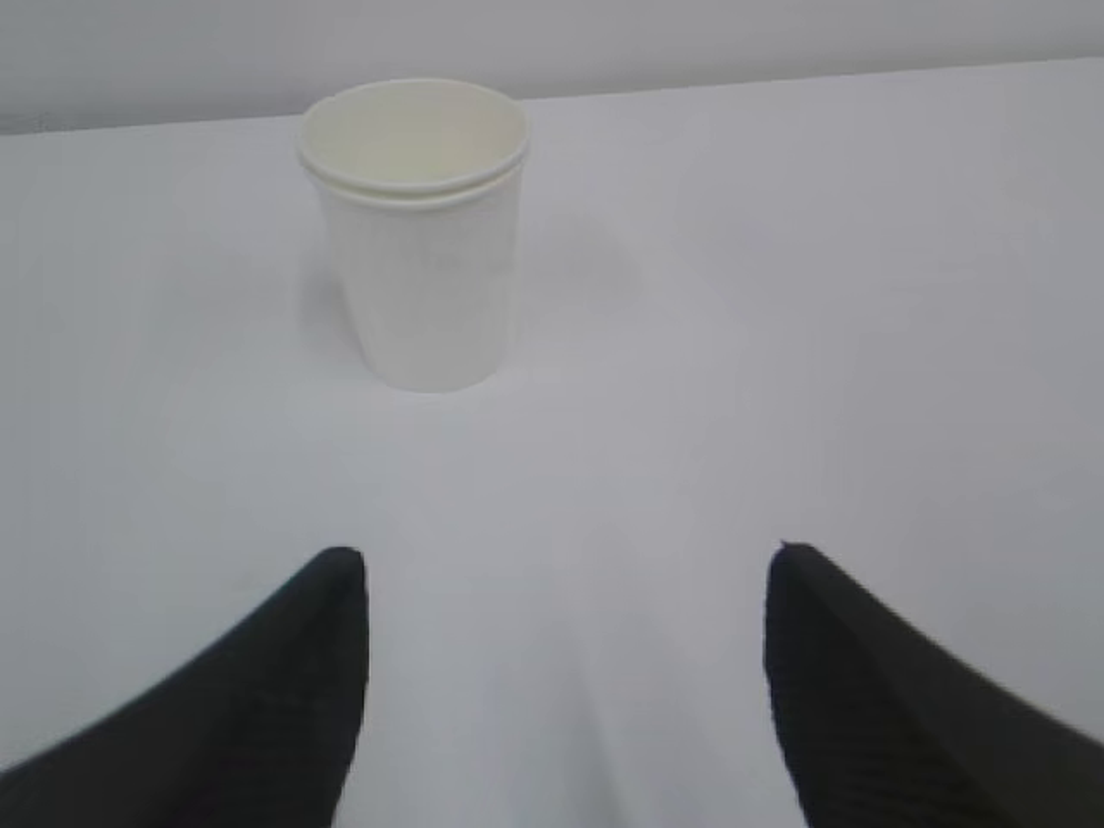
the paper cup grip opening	5.9 centimeters
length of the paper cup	10.5 centimeters
